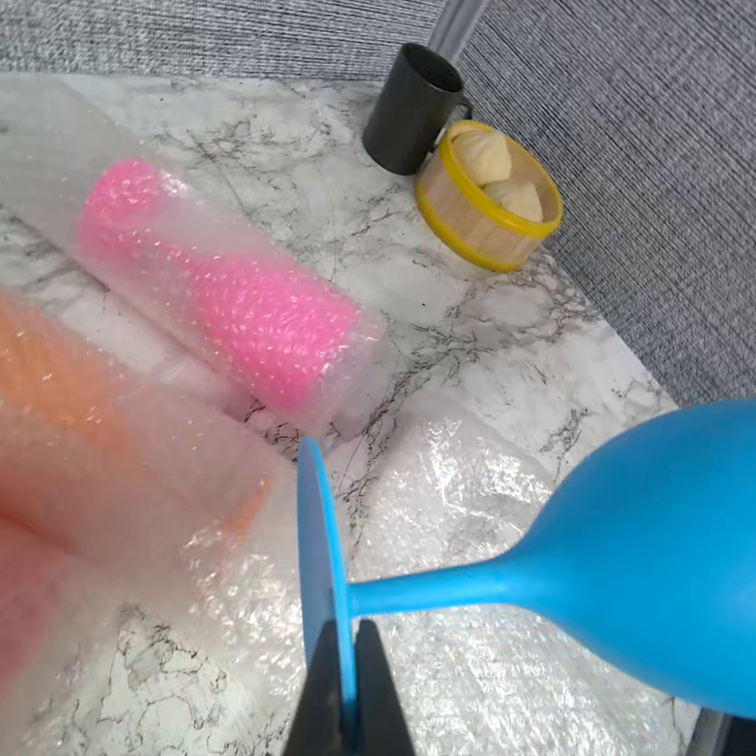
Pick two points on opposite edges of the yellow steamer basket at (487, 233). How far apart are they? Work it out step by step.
Actual size: about 14.4 cm
Opposite edges: (435, 150), (537, 245)
Size in the image = sqrt((537 - 435)^2 + (245 - 150)^2) = 139 px
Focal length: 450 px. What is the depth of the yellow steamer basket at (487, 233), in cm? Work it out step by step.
Depth = focal length * actual size / size in the image = 450 * 14.4 / 139 = 46.6 cm
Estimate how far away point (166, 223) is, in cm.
26.7
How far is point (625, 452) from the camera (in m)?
0.103
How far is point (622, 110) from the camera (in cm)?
54.8
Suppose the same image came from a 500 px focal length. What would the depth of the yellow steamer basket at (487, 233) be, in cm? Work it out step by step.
Depth = focal length * actual size / size in the image = 500 * 14.4 / 139 = 51.8 cm
